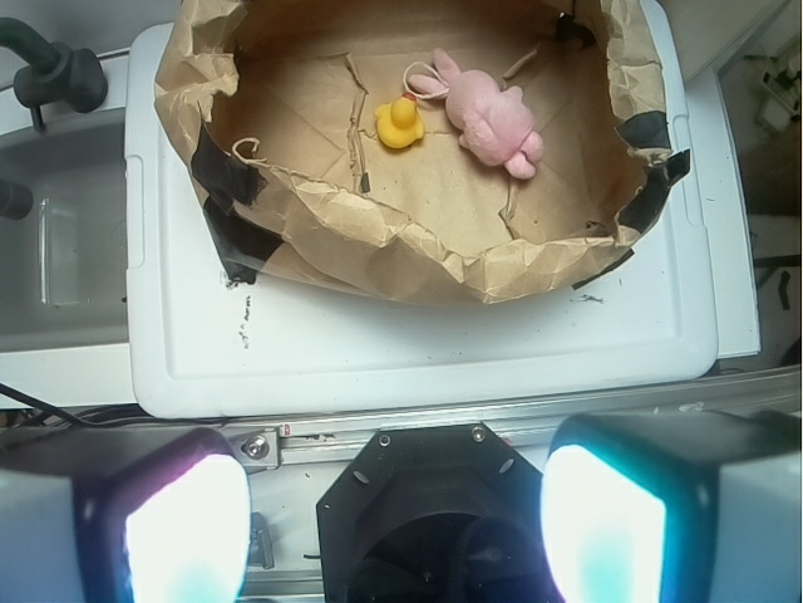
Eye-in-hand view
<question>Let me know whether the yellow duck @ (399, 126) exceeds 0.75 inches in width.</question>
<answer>yes</answer>
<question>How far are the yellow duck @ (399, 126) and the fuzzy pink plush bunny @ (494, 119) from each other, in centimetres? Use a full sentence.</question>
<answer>Between the yellow duck @ (399, 126) and the fuzzy pink plush bunny @ (494, 119), the distance is 6.2 centimetres.</answer>
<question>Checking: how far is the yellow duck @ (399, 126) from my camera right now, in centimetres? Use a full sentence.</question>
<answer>The yellow duck @ (399, 126) lies at roughly 27.2 centimetres from the camera.</answer>
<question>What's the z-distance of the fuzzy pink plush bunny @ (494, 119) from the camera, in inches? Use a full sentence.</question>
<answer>The camera sees the fuzzy pink plush bunny @ (494, 119) at a depth of 9.9 inches.</answer>
